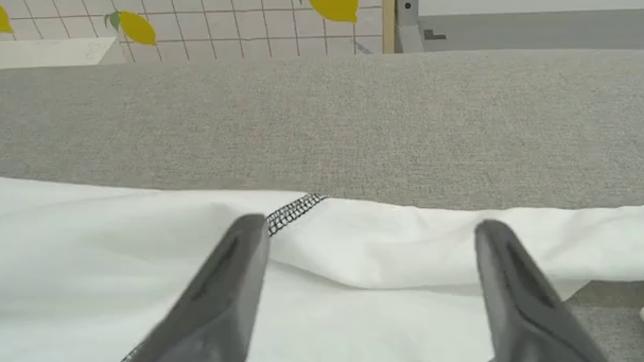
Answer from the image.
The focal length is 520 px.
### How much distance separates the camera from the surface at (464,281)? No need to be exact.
21 cm.

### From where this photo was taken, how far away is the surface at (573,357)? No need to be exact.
7 cm.

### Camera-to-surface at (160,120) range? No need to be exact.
33 cm.

